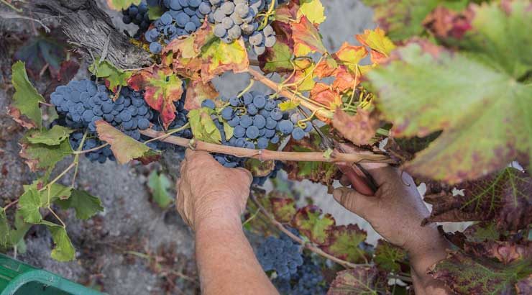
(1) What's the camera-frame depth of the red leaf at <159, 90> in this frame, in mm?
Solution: The red leaf at <159, 90> sits about 1184 mm away.
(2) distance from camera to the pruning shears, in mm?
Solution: 1254 mm, roughly.
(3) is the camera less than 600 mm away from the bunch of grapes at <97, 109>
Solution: No
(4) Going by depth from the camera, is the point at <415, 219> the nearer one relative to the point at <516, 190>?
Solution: No
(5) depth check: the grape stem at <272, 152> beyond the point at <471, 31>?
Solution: Yes
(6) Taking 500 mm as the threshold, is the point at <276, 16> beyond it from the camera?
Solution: Yes
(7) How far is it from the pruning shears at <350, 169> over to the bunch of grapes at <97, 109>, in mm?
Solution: The distance is about 377 mm.
